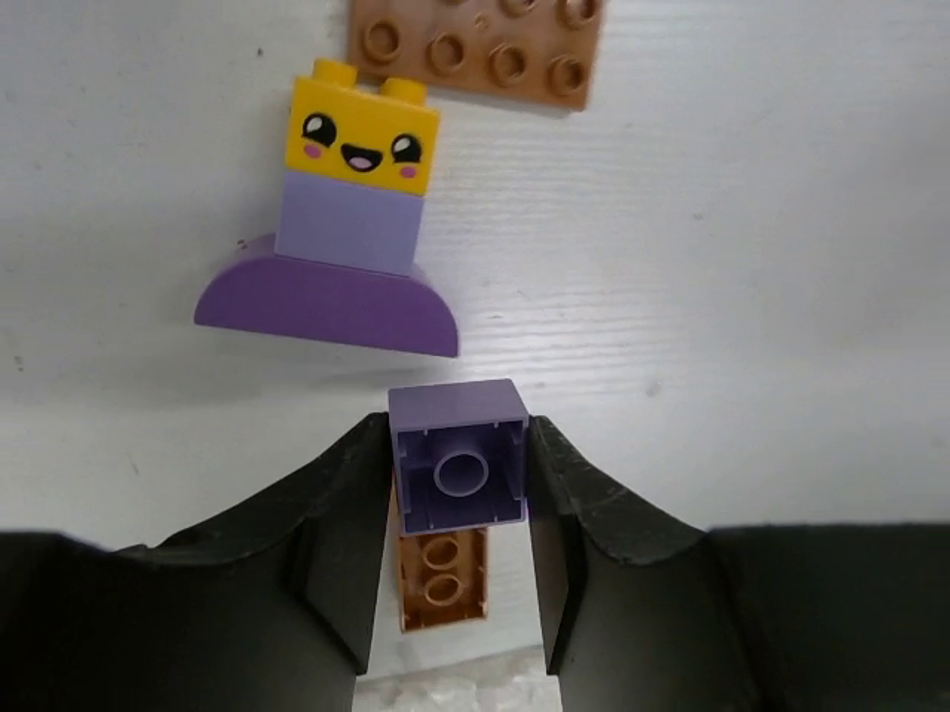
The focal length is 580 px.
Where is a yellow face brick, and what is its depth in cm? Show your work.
Location: (351, 134)
Edge pixels: (291, 111), (435, 140)
Apparent span = sqrt((435 - 291)^2 + (140 - 111)^2) = 147 px
Physical span: about 3.1 cm
Depth = focal length * physical span / apparent span = 580 * 3.1 / 147 = 12.2 cm
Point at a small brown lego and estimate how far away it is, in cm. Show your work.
Location: (529, 51)
Edge pixels: (348, 54), (595, 54)
Apparent span = 595 - 348 = 247 px
Physical span: about 6.4 cm
Depth = focal length * physical span / apparent span = 580 * 6.4 / 247 = 15.0 cm
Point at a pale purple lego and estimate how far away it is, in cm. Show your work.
Location: (460, 444)
Edge pixels: (455, 383), (468, 526)
Apparent span = sqrt((468 - 455)^2 + (526 - 383)^2) = 144 px
Physical span: about 3.6 cm
Depth = focal length * physical span / apparent span = 580 * 3.6 / 144 = 14.5 cm
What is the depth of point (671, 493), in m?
0.227
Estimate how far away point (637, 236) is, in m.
0.183
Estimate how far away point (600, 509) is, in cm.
8.5
